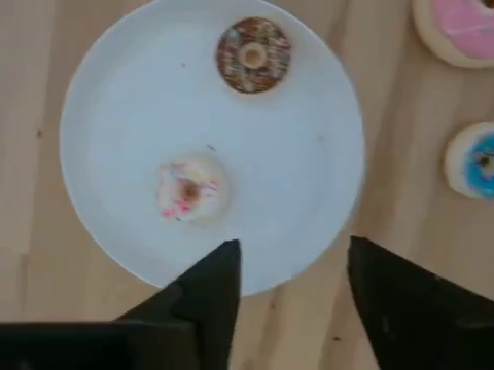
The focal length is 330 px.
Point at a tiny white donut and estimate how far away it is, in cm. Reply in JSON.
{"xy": [191, 189], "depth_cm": 23.1}
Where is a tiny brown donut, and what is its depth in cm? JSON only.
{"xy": [253, 54], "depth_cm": 21.7}
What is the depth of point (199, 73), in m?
0.23
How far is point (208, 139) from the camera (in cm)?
23.7
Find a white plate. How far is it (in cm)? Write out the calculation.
Pixel: (124, 93)
Endpoints: (60, 148), (363, 148)
Span in pixels = 363 - 60 = 303 px
Real span ≈ 20.9 cm
Depth = focal length * real span / span in pixels = 330 * 20.9 / 303 = 22.8 cm
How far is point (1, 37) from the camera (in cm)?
23.4
